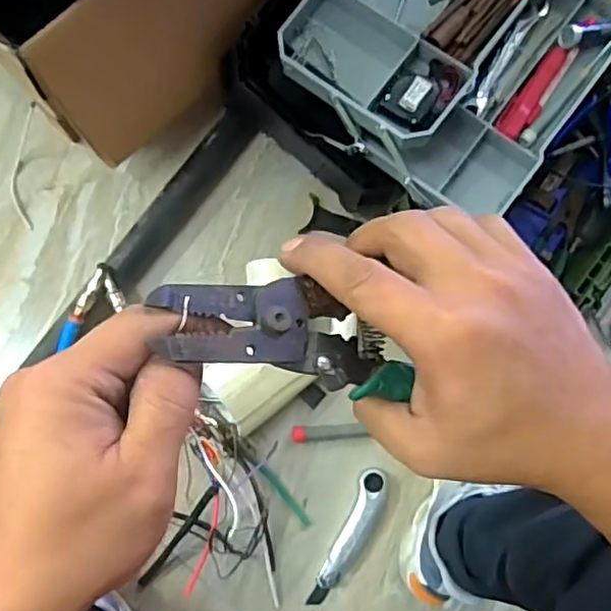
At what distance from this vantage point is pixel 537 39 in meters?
0.741

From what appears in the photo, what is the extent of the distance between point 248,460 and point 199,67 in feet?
1.441

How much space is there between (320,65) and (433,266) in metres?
0.480

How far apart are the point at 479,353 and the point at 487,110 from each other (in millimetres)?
553

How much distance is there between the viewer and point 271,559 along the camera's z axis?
72.4cm

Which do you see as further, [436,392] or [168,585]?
[168,585]

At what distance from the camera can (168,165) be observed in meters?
0.814

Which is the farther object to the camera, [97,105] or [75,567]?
[97,105]

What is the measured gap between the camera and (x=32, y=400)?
0.197 metres

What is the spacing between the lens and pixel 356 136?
2.271ft

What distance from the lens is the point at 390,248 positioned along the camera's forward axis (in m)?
0.262

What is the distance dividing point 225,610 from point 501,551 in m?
0.354

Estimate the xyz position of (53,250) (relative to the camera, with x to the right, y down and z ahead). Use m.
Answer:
(-0.315, -0.066, 0.773)

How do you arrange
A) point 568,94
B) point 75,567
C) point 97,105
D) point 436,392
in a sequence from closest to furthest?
point 75,567 → point 436,392 → point 97,105 → point 568,94

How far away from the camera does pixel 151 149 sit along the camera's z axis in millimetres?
811

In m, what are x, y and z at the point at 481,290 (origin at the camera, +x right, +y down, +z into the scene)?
(0.063, -0.004, 0.234)

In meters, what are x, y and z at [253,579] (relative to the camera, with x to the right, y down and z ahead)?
(-0.064, 0.331, 0.718)

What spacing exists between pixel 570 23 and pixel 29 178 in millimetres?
649

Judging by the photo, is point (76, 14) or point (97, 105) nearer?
point (76, 14)

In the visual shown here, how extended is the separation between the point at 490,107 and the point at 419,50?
10.8 cm

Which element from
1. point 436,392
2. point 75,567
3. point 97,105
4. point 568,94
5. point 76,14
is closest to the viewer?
point 75,567

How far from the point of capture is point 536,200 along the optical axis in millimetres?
825

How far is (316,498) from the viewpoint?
0.749m
